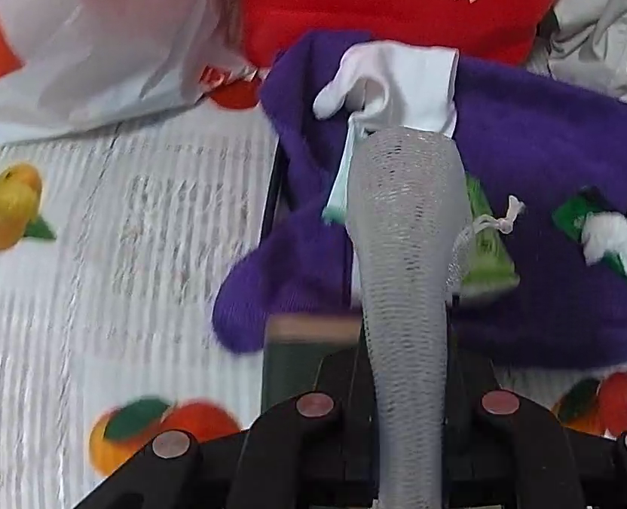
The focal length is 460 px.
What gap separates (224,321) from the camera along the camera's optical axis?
221mm

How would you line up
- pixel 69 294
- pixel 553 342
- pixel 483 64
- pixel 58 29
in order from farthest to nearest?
1. pixel 483 64
2. pixel 69 294
3. pixel 553 342
4. pixel 58 29

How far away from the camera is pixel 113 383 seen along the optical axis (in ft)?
0.737

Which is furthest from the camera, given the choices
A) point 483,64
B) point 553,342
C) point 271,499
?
point 483,64

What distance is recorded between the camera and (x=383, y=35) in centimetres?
30.3

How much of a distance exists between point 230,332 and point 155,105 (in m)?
0.156

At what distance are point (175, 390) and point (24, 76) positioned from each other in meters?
0.184

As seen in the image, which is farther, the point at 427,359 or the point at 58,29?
the point at 58,29

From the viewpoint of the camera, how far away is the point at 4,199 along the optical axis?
0.856 ft

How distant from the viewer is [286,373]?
176mm

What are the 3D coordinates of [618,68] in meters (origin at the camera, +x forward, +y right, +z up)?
(0.290, 0.241, 0.146)

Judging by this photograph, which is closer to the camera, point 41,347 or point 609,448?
point 609,448

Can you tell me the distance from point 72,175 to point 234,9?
165 millimetres

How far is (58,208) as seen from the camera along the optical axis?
26.3cm

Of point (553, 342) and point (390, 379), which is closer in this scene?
point (390, 379)

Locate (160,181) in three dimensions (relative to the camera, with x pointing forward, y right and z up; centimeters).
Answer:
(27.9, -9.8, 4.3)

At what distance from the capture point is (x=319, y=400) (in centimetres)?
7.7

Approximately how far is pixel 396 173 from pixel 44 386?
0.750 feet

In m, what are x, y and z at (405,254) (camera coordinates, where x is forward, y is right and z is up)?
(0.085, 0.017, 0.000)

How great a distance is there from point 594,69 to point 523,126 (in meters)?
0.086

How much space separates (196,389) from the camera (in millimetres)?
229

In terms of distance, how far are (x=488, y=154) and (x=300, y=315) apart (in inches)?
7.88

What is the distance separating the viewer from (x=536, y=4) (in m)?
0.271
